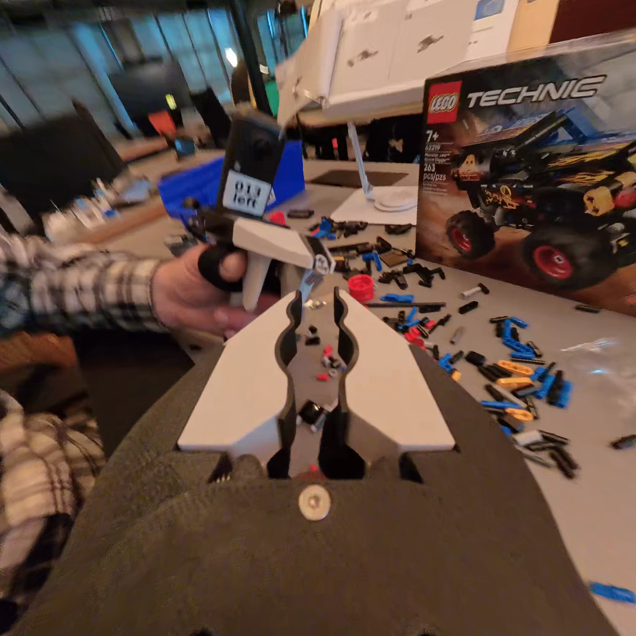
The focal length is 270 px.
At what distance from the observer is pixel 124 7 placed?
4.50 meters

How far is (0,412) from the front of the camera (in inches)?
8.21

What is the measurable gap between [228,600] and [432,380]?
67mm

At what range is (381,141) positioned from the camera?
2014mm

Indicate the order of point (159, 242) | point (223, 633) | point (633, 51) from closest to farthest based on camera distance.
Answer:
1. point (223, 633)
2. point (633, 51)
3. point (159, 242)

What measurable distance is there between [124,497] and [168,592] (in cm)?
2.2

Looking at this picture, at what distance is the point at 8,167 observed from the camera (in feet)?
2.92

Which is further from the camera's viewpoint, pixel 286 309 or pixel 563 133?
pixel 563 133

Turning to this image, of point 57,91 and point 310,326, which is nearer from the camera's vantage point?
point 310,326

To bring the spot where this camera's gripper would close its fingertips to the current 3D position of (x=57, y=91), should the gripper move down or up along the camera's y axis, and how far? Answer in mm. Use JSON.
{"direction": "up", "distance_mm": 3662}

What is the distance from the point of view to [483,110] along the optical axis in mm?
232

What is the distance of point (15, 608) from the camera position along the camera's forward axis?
0.465 ft

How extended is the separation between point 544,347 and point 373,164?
0.67m

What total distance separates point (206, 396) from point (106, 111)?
281.38 inches

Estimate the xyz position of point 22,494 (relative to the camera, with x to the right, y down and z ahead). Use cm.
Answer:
(-17.7, 10.6, 16.0)

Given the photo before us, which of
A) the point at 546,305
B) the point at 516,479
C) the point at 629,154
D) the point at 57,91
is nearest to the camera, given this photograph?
the point at 516,479

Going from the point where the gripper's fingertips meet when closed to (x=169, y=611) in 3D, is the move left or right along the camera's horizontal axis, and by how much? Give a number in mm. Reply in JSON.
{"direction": "left", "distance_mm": 21}

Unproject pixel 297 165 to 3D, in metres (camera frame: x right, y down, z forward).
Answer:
(-0.048, -0.368, 0.643)

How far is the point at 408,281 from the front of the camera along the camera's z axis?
0.34 metres

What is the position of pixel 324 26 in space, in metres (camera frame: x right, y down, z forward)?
(0.010, -0.444, 0.407)

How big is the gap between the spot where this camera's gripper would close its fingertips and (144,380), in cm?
23.6

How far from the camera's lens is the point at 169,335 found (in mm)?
330

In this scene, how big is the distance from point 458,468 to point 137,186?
1.10m

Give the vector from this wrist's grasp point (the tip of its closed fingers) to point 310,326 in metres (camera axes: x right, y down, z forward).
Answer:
(-0.009, 0.025, 0.154)

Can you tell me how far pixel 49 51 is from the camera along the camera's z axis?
13.559 ft

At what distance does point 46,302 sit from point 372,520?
0.37 metres
